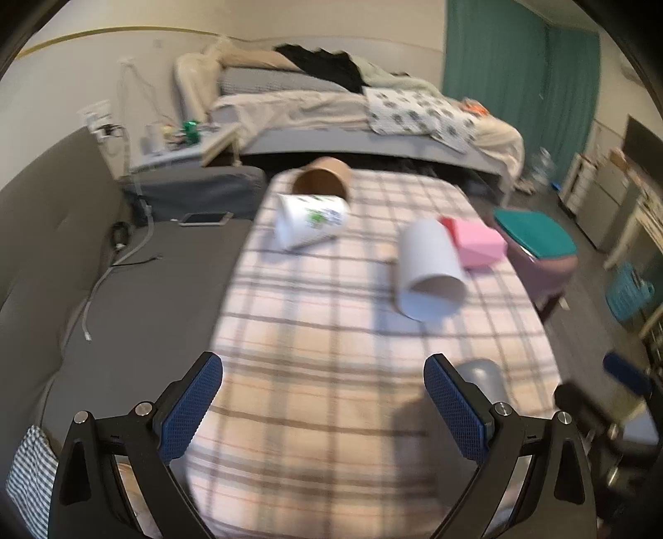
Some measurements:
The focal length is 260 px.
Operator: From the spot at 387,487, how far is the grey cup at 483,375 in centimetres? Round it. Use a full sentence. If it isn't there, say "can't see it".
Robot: The real-world distance between the spot at 387,487 and the grey cup at 483,375 is approximately 11 cm.
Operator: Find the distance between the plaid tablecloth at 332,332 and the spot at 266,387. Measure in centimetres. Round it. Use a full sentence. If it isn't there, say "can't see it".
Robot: In the real scene, the plaid tablecloth at 332,332 and the spot at 266,387 are separated by 8 cm, point to point.
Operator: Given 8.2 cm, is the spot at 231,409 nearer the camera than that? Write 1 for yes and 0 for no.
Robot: 0
